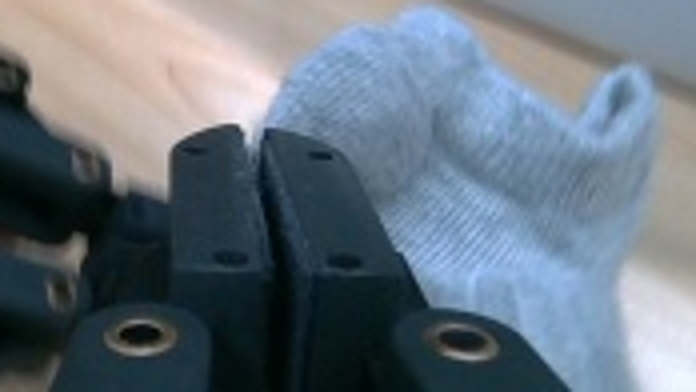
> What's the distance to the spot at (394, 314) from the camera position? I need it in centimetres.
I'd estimate 7.8 cm.
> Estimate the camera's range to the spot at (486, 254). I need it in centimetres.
I'd say 14.8 cm.
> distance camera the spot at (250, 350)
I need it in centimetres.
Approximately 7.8 cm.
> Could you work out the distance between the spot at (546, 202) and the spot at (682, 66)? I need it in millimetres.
Best guess: 77 mm.
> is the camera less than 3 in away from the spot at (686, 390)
No.
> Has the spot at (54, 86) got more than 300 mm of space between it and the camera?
No.
